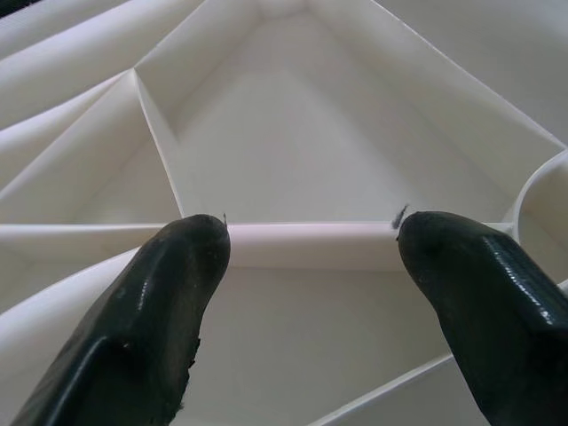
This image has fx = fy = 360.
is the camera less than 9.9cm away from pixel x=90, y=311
yep
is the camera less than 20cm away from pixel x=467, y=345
yep
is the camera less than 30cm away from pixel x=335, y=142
yep
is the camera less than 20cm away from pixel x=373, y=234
yep
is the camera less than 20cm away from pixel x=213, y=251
yep
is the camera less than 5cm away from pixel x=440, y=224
nope
